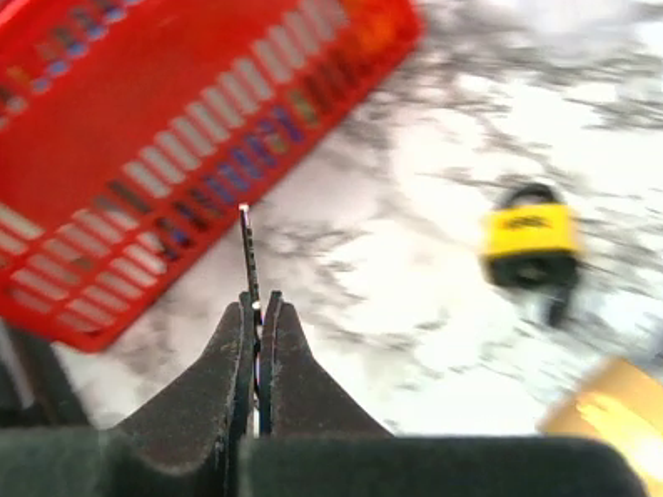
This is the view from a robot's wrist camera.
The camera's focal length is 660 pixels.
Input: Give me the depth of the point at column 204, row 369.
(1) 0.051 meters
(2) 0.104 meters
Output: (2)
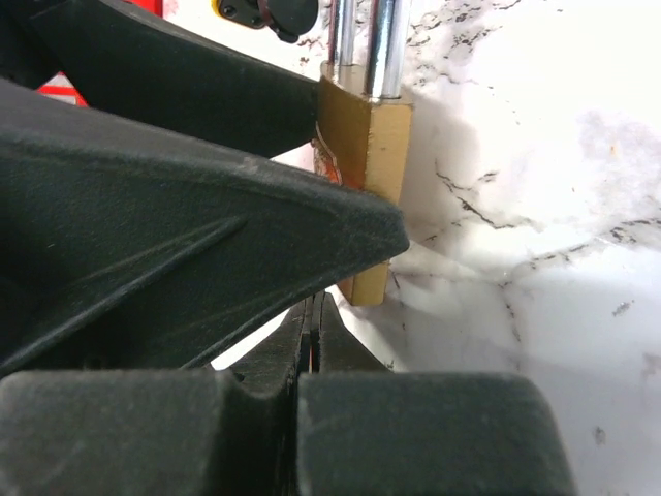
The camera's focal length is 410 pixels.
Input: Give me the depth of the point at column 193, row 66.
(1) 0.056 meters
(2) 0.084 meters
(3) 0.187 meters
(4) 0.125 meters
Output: (4)
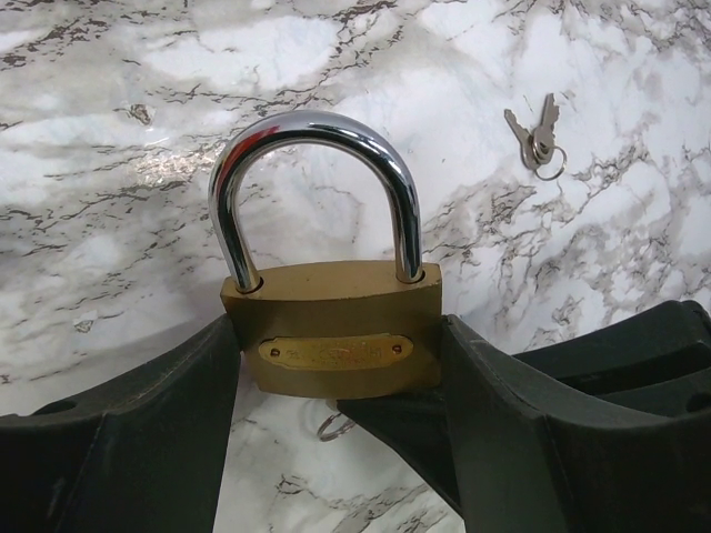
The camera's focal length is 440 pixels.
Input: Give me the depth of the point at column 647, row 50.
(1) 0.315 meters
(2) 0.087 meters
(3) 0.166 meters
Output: (1)
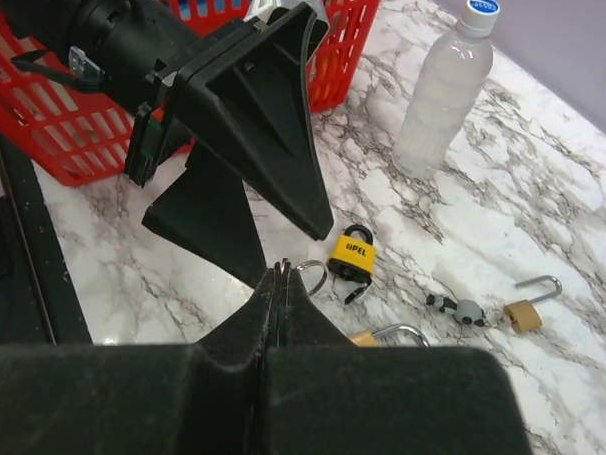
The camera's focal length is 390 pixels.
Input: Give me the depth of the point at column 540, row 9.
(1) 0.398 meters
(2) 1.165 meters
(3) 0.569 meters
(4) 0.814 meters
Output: (3)
